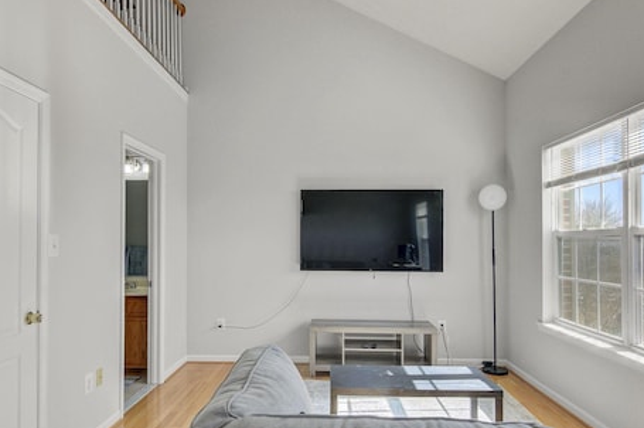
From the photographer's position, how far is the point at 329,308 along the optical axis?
4507 millimetres

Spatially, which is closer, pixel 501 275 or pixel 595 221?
pixel 595 221

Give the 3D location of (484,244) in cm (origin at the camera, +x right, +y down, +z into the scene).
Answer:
(165, 32, 450)

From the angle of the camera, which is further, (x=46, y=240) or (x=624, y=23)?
(x=624, y=23)

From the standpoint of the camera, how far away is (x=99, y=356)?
9.33ft

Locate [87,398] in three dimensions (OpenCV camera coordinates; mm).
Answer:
(-1470, 1157, 2669)

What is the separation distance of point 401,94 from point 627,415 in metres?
3.29

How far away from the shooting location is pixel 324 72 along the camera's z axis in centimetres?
461

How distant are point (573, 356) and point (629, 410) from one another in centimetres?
63

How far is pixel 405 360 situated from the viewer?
14.4ft

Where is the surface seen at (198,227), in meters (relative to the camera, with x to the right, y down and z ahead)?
(-1.29, 0.15, 4.55)

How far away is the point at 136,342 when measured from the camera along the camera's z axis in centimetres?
406

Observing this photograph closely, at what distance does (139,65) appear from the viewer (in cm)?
348

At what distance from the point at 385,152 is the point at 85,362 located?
325cm

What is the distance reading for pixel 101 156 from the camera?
2891 mm

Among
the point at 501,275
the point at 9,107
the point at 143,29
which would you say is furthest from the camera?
the point at 501,275

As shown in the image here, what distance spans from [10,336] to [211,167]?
2.76 metres

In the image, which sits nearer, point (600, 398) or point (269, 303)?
point (600, 398)

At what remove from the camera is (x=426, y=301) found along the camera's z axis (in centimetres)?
449

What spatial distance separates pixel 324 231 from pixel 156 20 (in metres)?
2.51

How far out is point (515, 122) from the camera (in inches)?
169

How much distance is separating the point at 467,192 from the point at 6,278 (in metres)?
3.93

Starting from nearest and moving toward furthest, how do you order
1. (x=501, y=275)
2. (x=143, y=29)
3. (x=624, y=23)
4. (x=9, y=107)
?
(x=9, y=107) → (x=624, y=23) → (x=143, y=29) → (x=501, y=275)
